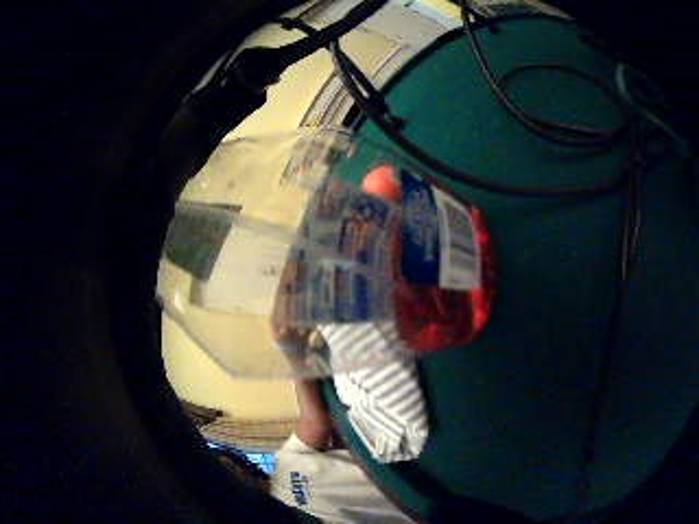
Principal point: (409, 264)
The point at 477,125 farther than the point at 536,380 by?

72 mm

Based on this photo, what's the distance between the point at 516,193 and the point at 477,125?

126 mm

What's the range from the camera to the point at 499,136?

128 mm

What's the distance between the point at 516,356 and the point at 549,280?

55 mm

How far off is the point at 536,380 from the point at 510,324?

45 mm

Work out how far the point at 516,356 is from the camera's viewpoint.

95 mm

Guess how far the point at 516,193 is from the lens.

93 mm

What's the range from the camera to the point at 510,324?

105 mm

